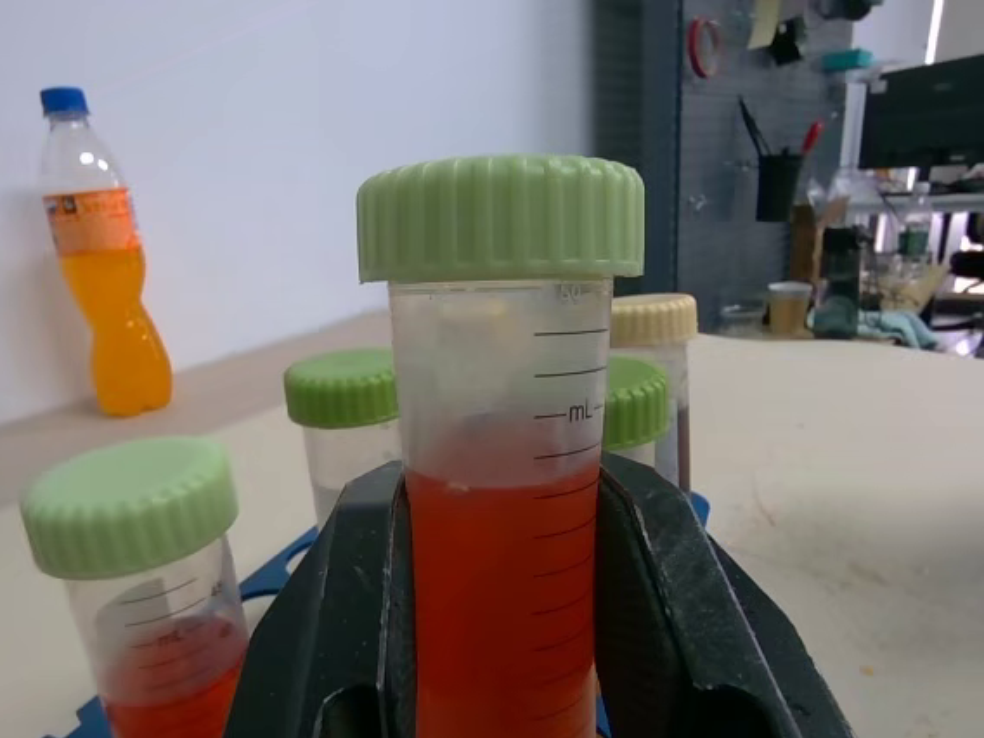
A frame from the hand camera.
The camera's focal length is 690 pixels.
Question: depth from camera for the orange bottle at (89, 207)
A: 976 mm
B: 500 mm
Answer: B

Question: depth from camera for the green cap at (135, 506)
A: 58 mm
B: 110 mm
Answer: B

Question: Do you know how wide the orange bottle at (89, 207) is?
A: 35 mm
B: 58 mm
Answer: B

